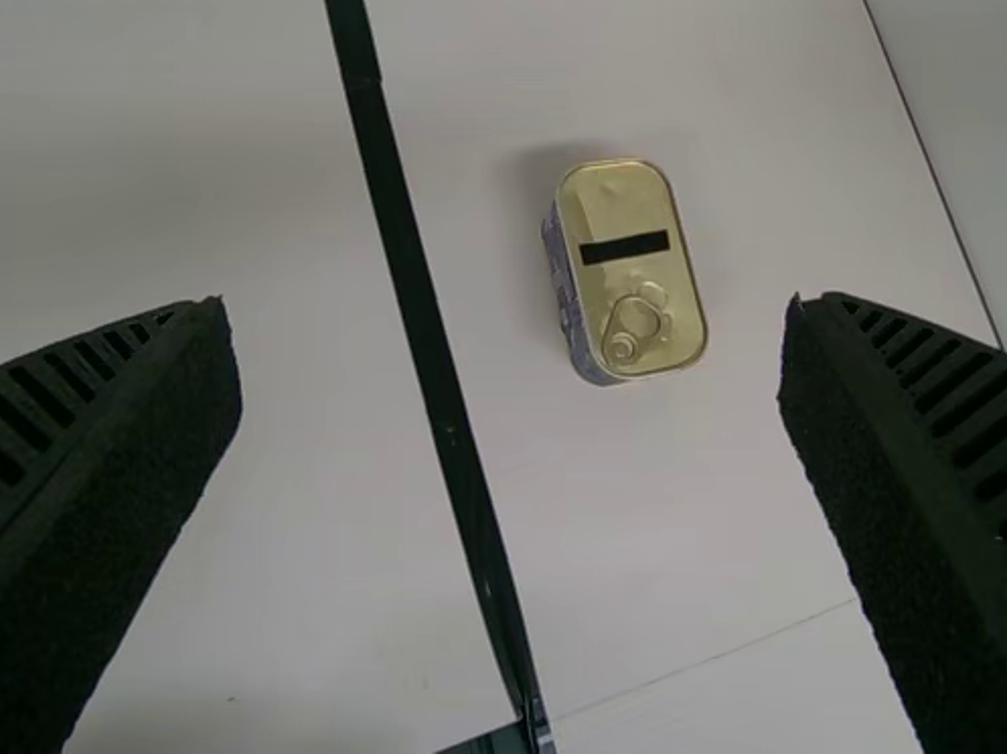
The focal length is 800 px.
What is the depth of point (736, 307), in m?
0.419
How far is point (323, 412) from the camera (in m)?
0.358
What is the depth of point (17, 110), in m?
0.361
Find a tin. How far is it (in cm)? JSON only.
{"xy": [631, 278], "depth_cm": 36.1}
